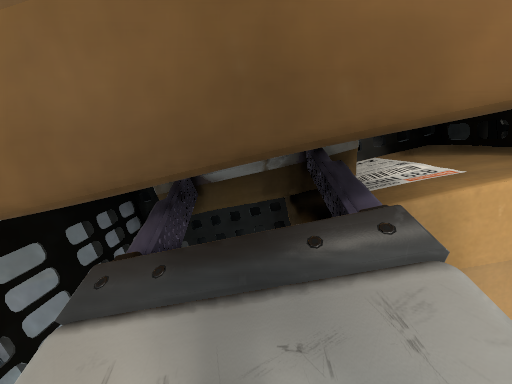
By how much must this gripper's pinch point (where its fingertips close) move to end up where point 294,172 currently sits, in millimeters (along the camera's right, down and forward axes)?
(36, 0, 3)

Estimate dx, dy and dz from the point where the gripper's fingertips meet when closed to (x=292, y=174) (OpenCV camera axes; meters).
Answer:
(0.035, 0.002, 0.003)

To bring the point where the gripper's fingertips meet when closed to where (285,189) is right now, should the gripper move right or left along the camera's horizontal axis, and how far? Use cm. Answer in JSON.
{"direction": "right", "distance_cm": 3.0}

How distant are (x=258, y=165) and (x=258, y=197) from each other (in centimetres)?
2.6

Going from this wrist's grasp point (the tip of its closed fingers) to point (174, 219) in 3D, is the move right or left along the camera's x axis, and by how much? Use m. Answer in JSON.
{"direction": "left", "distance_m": 0.043}

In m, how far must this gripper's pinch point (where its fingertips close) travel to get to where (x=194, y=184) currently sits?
0.05

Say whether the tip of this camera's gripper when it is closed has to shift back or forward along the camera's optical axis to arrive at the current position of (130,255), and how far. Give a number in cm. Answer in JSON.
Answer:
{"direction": "back", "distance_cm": 6.5}

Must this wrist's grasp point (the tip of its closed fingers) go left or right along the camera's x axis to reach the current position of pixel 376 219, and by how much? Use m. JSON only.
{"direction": "right", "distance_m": 0.043}

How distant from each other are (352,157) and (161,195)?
6.19 inches

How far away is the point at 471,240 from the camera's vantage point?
0.12 m

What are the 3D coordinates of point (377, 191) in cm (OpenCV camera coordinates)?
(8.3, 0.0, 13.4)

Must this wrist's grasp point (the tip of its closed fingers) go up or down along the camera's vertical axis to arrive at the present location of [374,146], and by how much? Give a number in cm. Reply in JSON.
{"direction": "up", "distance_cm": 4.4}

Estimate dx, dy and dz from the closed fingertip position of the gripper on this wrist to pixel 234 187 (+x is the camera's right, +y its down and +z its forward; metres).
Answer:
(-0.012, 0.012, 0.008)

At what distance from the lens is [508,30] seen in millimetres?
16

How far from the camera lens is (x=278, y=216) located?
275 mm

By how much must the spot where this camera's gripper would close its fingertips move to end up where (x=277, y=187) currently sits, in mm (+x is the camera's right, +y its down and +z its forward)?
(23, 12, 6)

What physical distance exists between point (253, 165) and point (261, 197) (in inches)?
1.06

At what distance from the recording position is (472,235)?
11.4cm

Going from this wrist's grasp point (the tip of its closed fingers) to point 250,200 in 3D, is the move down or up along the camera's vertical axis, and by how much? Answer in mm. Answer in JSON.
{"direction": "down", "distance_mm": 22}

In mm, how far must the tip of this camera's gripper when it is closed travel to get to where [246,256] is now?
98
